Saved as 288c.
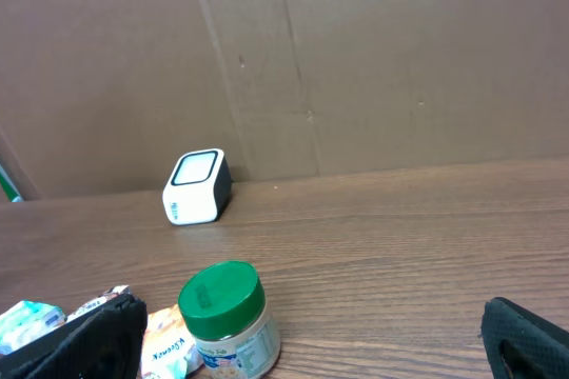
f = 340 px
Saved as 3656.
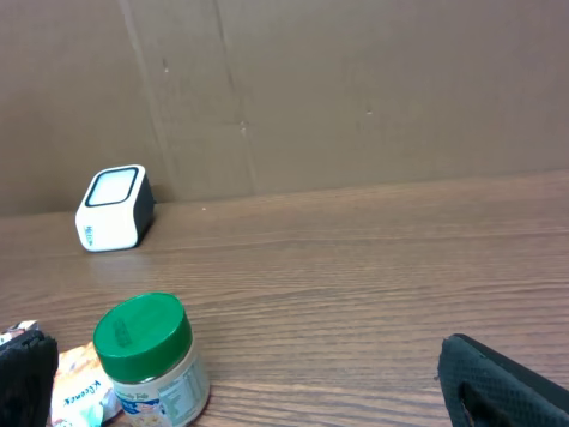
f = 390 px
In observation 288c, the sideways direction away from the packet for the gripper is right.
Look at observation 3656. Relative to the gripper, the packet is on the left.
